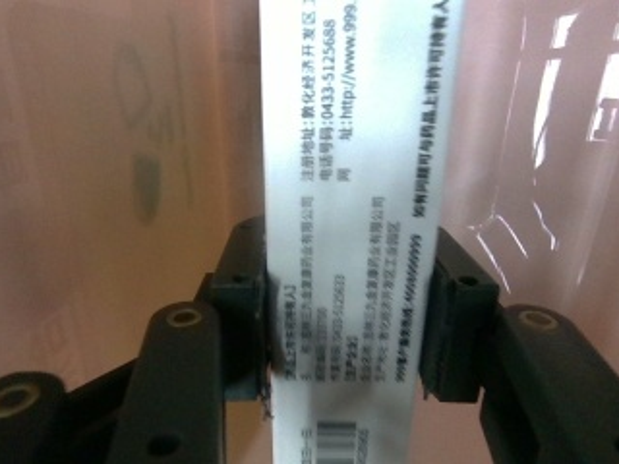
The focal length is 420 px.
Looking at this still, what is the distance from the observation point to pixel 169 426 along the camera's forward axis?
4.9 cm

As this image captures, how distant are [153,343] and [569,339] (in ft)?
0.212

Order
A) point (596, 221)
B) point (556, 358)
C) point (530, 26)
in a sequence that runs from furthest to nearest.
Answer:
point (596, 221) > point (530, 26) > point (556, 358)

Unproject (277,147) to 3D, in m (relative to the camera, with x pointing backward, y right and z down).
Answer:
(-0.069, -0.005, -0.014)

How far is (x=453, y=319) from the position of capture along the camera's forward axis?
0.076 metres

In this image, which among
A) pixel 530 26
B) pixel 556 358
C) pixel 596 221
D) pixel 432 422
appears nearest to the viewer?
pixel 556 358

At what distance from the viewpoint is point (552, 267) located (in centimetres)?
17.3

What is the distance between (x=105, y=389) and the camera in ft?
0.215

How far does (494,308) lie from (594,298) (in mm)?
131

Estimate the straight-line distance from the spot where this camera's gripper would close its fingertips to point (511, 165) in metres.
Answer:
0.089

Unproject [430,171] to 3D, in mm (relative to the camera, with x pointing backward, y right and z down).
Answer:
(-71, 20, -10)

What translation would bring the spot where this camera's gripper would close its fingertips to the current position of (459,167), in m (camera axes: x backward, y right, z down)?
(-0.046, 0.051, -0.031)

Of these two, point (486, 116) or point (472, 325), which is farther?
point (486, 116)

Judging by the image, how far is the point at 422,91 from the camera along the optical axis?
6.7cm

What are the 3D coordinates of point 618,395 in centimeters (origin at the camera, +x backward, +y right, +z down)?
(-5.6, 4.0, 2.1)

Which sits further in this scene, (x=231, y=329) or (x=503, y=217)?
(x=503, y=217)

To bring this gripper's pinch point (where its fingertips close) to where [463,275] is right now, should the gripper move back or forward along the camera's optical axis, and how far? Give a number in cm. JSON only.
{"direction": "back", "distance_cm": 3.4}

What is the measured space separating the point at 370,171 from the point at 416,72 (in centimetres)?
1.7

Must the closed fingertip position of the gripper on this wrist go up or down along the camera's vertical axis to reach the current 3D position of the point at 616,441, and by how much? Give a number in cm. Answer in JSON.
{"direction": "down", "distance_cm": 1.7}

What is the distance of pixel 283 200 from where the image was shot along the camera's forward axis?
72mm

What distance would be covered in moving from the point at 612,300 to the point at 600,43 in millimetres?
100

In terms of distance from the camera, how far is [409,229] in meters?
0.075

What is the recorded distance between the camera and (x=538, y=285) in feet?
0.577

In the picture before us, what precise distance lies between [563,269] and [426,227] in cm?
12.9

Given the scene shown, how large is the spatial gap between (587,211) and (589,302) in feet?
0.133

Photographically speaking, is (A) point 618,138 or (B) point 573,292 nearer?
(A) point 618,138

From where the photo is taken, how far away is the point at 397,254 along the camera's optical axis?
76 mm
